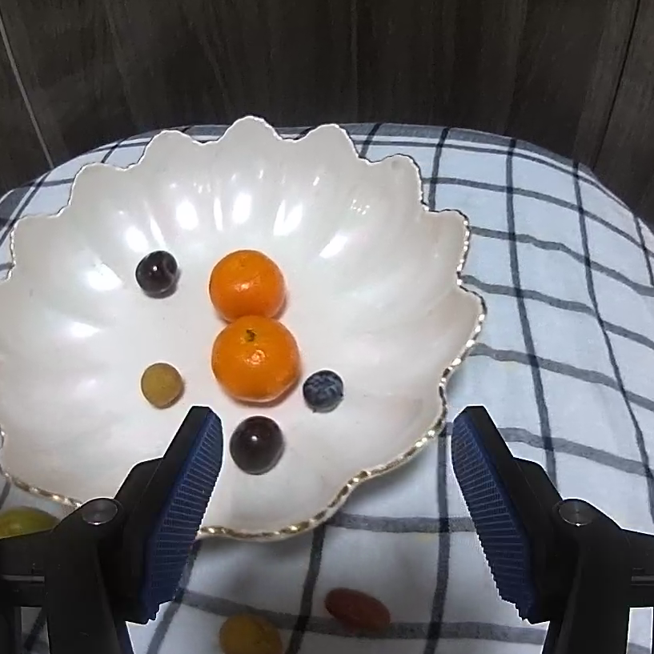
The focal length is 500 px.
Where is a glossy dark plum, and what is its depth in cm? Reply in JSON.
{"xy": [256, 444], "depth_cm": 22.1}
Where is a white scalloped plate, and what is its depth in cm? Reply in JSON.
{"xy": [380, 310], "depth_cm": 29.2}
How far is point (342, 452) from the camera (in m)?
0.23
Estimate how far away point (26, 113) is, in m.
0.43
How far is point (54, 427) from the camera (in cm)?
22.7
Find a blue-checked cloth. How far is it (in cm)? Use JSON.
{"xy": [590, 368], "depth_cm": 26.4}
